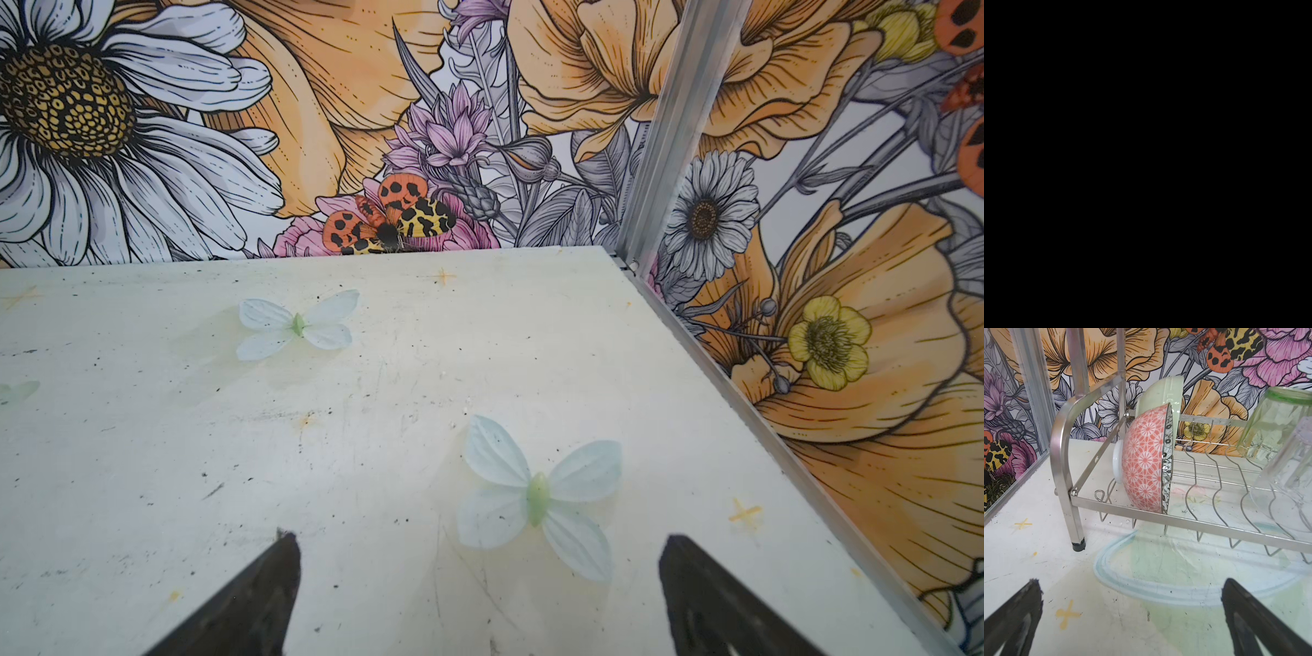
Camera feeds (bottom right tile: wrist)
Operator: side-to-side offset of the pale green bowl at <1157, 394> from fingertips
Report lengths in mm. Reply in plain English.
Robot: The sideways correction needed to align the end effector with the pale green bowl at <1157, 394> is 38 millimetres right.
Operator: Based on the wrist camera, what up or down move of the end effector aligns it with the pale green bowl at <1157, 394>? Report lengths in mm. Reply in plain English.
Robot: In the gripper's frame, the pale green bowl at <1157, 394> sits relative to its pointing line, up or down, at 79 millimetres up.
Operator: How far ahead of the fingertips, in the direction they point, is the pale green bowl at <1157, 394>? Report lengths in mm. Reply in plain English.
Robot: Ignoring sideways offset, the pale green bowl at <1157, 394> is ahead of the fingertips along the tool axis by 216 millimetres.
